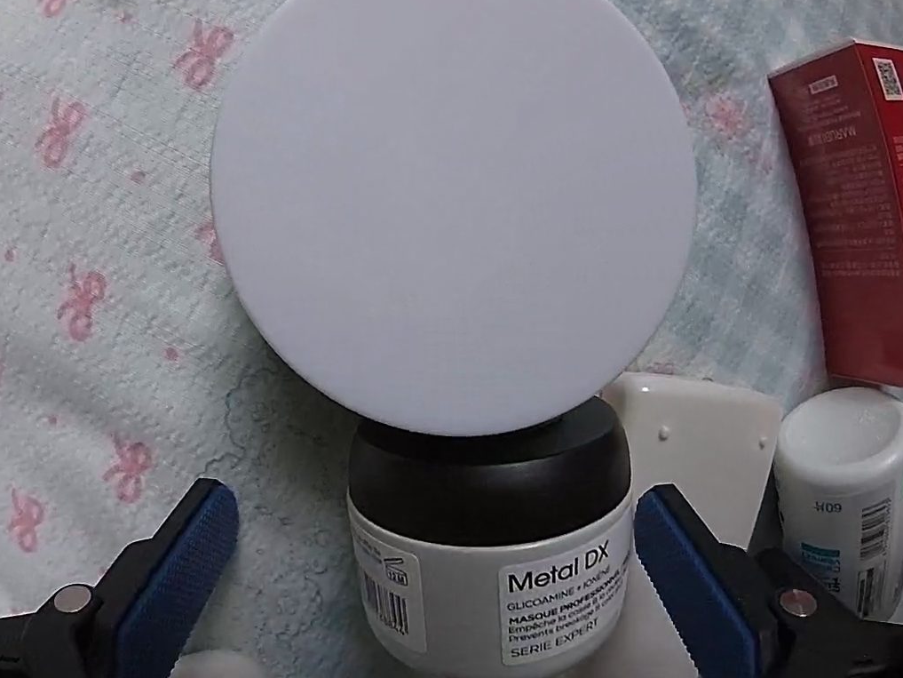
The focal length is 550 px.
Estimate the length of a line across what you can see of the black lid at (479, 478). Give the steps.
Actual size: about 4.9 cm
Endpoints: (350, 491), (629, 464)
Size in pixels = sqrt((629 - 350)^2 + (491 - 464)^2) = 280 px
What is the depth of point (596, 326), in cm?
7.3
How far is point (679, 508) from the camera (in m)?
0.10
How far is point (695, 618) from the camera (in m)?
0.08
